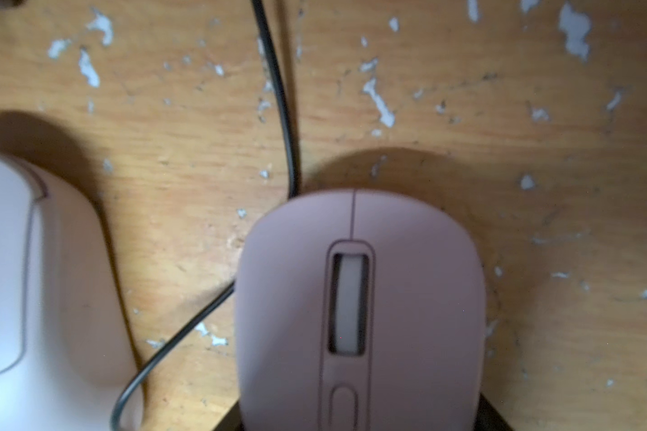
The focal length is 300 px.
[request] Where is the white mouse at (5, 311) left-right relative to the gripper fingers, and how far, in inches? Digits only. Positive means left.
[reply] +3.5
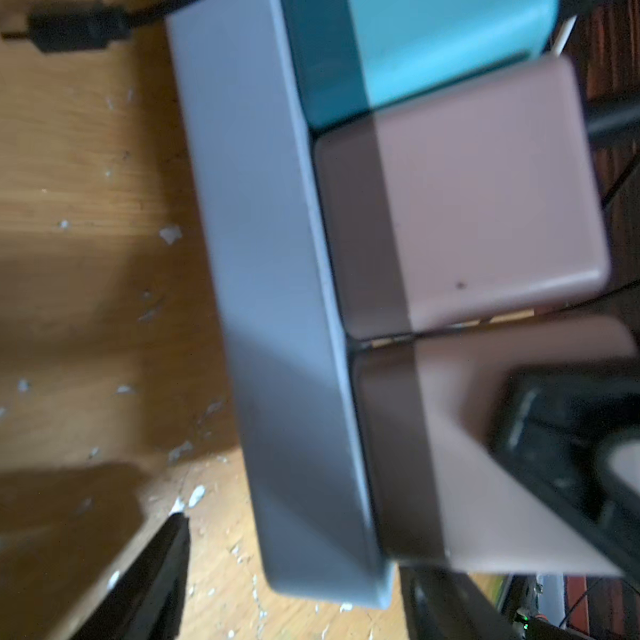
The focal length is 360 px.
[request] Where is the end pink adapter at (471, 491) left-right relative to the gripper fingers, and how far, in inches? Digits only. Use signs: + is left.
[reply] -1.3
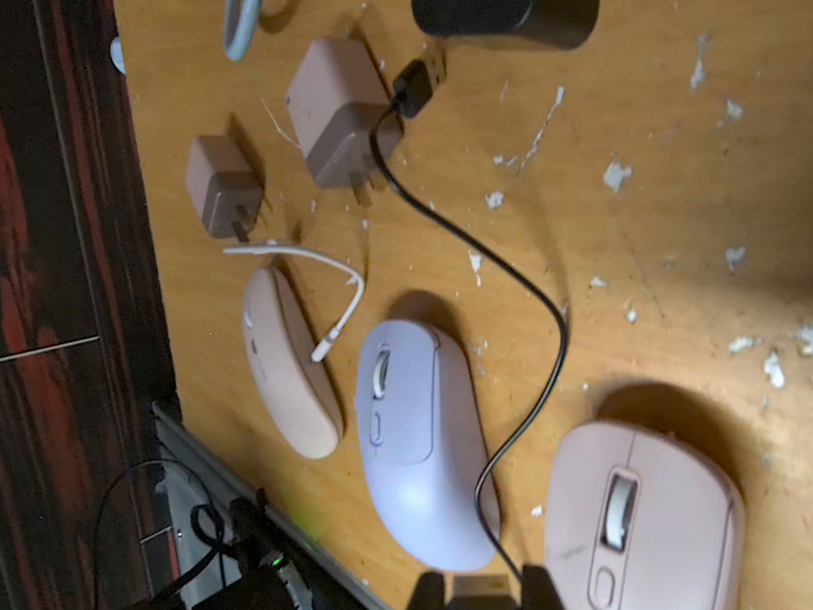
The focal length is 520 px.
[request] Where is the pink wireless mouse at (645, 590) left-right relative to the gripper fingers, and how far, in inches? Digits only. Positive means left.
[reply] -1.7
